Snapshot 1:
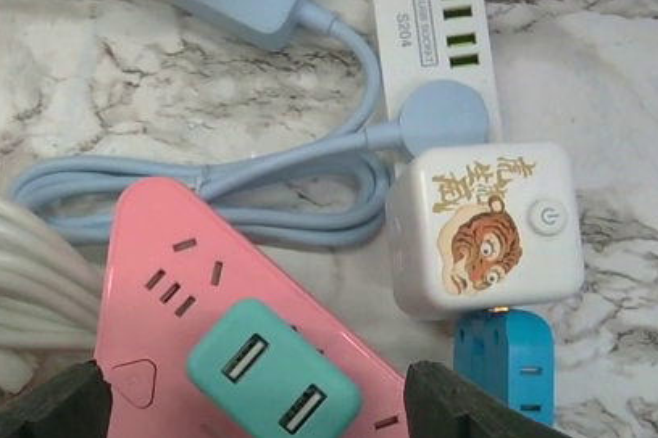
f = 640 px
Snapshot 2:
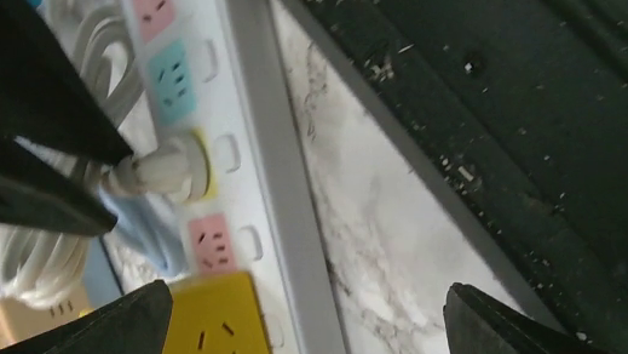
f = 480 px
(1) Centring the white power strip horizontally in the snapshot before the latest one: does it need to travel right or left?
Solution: left
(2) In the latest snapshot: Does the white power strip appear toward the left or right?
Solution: left
